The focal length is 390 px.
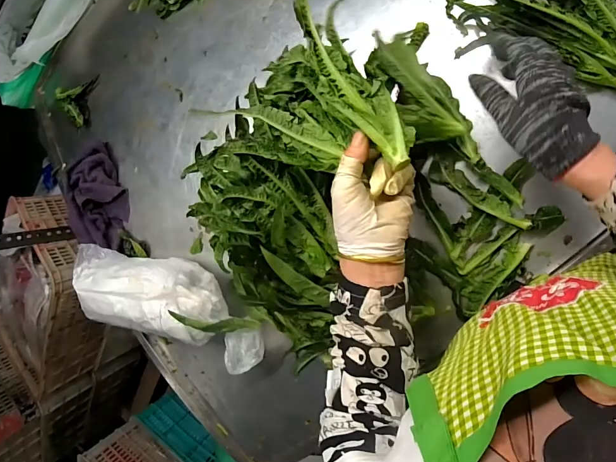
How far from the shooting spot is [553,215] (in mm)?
400

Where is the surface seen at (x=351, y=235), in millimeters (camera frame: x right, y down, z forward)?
(39, 4, 347)

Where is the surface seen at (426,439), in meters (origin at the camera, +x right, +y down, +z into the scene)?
(0.070, 0.134, 0.214)

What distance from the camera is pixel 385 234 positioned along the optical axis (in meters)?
0.343

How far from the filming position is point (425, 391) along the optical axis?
27.7cm

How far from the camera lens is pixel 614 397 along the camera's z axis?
0.504ft

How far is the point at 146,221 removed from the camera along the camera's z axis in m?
0.655

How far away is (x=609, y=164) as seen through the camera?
24.3cm

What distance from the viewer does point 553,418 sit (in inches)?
6.88

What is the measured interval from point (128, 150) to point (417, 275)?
1.831ft

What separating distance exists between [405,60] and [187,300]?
419 mm

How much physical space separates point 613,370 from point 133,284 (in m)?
0.615

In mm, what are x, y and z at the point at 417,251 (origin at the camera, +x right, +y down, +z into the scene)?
(137, 25, 470)

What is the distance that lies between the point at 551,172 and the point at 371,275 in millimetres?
185

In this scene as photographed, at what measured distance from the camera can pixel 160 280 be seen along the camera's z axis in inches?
21.79

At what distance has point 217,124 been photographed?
22.91 inches

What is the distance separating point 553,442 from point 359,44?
50.4 centimetres
